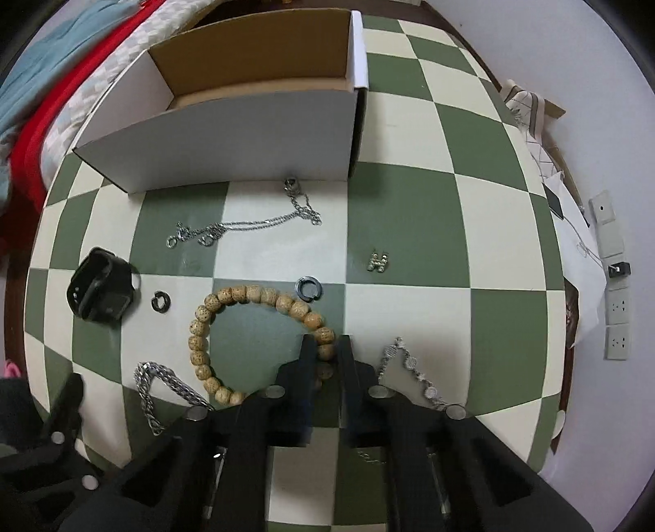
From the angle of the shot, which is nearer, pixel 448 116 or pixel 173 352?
pixel 173 352

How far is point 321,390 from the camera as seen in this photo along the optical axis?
0.13 meters

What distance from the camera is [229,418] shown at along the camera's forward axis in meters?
0.06

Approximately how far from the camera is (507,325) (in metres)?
0.13

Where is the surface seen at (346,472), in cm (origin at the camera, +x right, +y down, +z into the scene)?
(1.2, 11.4, 11.6)

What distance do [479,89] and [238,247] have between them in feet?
0.93

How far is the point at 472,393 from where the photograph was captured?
12.3cm

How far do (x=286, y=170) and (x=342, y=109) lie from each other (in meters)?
0.06

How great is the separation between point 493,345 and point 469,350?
19mm

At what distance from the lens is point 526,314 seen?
0.431 ft

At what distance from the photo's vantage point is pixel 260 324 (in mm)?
133

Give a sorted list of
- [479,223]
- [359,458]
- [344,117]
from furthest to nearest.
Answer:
[479,223] > [359,458] > [344,117]

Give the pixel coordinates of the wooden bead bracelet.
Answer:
(229, 311)

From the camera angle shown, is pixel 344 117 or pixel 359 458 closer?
pixel 344 117

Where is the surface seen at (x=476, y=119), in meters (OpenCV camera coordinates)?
(0.135, -0.142, 0.162)

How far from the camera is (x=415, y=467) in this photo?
42 millimetres

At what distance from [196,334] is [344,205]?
0.11 meters

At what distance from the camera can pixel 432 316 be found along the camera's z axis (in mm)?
133
